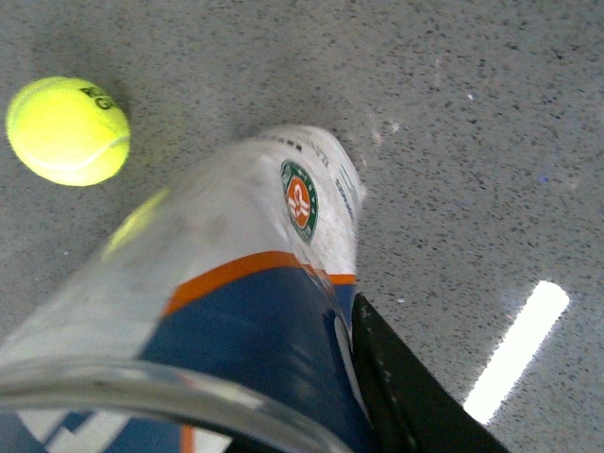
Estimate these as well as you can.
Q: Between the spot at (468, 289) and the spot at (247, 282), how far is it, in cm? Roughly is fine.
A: The distance is about 21 cm.
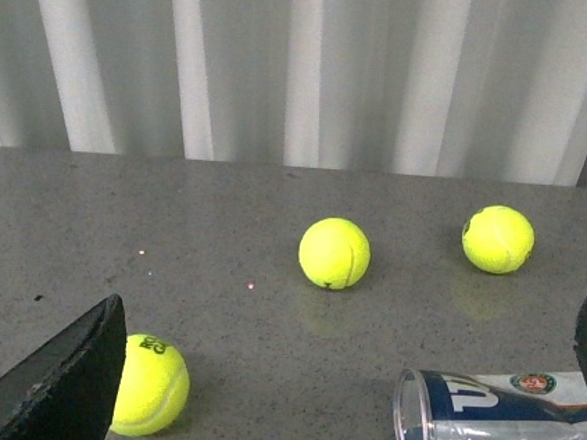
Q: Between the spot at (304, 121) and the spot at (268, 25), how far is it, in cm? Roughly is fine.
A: The distance is about 13 cm.
